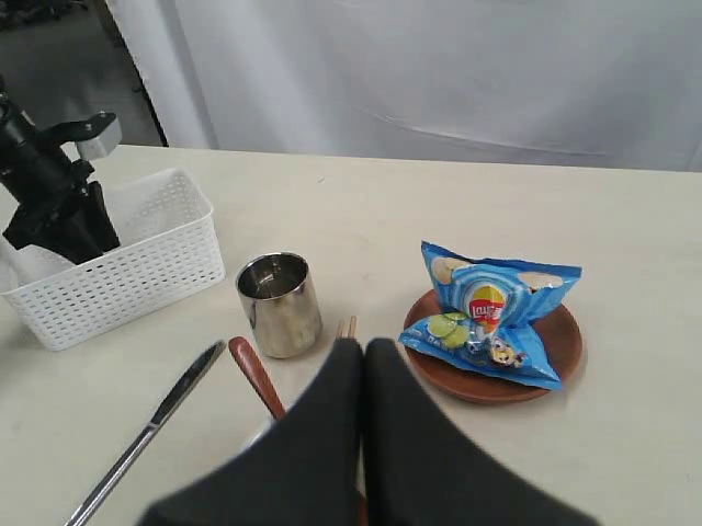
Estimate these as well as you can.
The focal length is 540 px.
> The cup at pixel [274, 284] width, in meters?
0.063m.
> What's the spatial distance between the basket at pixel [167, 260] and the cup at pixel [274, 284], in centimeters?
12.4cm.
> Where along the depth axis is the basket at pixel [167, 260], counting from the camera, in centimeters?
56.1cm.
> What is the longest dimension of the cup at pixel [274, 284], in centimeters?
9.8cm.
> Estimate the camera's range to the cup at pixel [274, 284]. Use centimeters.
52.3cm.
